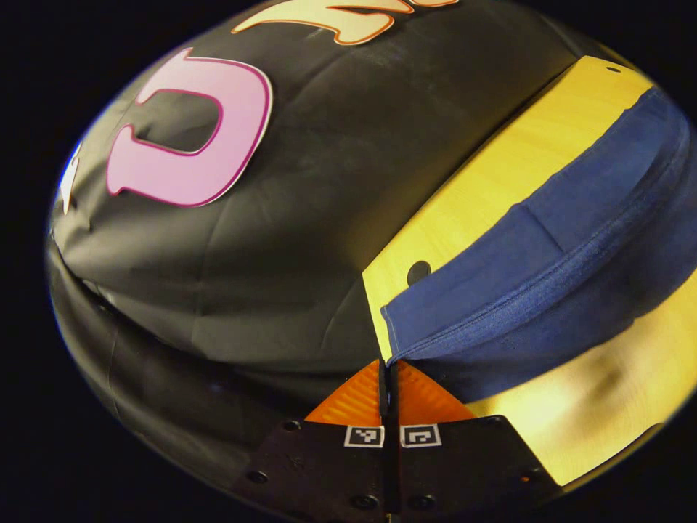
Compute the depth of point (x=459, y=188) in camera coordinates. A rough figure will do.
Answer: about 14 in
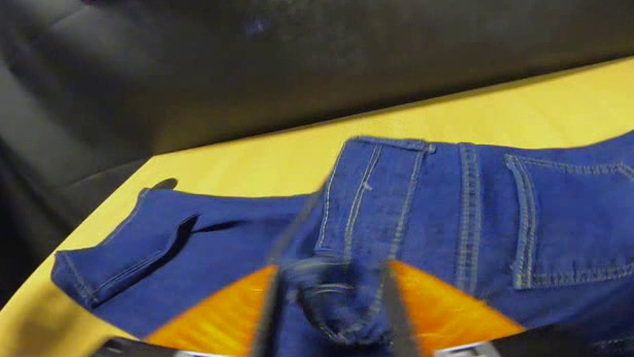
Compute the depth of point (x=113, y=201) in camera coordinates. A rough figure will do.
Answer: about 20 in
